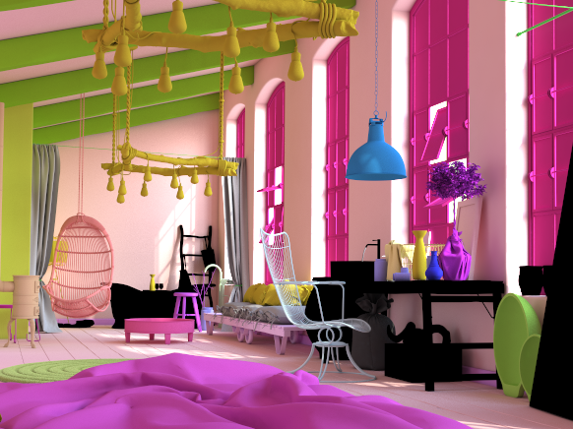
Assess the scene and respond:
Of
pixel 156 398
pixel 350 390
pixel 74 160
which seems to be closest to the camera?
pixel 156 398

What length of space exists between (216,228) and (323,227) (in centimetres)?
486

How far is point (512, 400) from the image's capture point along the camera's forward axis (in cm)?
595

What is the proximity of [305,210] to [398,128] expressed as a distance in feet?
8.52

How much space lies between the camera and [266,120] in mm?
13552

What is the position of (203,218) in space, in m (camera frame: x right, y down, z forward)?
(-1.48, 0.08, 15.43)

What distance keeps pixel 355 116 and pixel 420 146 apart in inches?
48.7

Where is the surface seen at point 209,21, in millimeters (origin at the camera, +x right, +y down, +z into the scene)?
(-813, -2027, 9197)

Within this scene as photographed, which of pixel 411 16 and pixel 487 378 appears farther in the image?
pixel 411 16

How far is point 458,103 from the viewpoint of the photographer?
795cm

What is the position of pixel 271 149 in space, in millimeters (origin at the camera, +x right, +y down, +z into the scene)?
(-236, -996, 13352)

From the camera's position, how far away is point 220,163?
35.2ft

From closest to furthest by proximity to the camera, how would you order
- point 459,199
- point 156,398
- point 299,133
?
1. point 156,398
2. point 299,133
3. point 459,199

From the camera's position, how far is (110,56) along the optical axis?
10474 mm

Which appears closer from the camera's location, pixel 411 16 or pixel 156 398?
pixel 156 398

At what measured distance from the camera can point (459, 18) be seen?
26.2ft

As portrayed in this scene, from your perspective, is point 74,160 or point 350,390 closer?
point 350,390

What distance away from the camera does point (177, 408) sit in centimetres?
265

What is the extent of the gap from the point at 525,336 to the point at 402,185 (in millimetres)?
2742

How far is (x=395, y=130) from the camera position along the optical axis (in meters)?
8.79

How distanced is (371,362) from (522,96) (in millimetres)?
2652

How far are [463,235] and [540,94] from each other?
126 centimetres

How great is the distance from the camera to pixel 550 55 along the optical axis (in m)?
6.63
